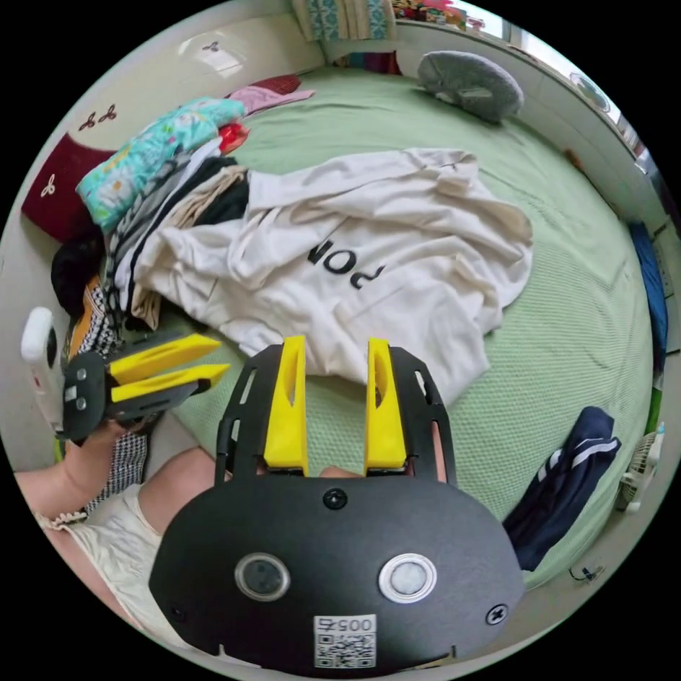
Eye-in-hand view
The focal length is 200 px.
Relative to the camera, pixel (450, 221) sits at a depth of 0.247 m.
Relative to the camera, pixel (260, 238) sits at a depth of 0.240 m.
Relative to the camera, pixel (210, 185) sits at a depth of 0.245 m.
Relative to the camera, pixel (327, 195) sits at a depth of 0.265 m.
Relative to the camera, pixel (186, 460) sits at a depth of 0.239 m.
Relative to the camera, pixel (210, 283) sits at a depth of 0.253 m.
